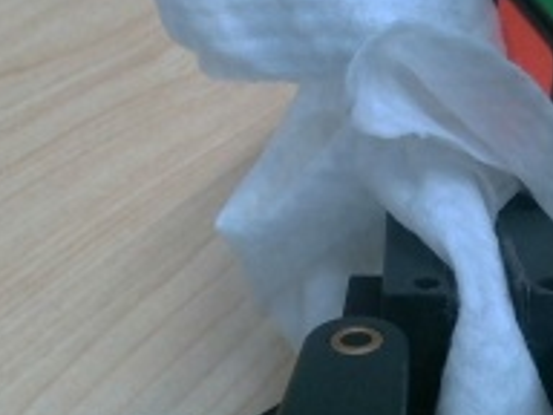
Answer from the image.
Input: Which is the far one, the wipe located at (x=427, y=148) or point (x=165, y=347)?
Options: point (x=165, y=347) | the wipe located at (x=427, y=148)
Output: point (x=165, y=347)
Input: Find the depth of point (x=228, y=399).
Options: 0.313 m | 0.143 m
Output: 0.143 m
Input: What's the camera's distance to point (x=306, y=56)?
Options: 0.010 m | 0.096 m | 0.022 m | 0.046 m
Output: 0.096 m
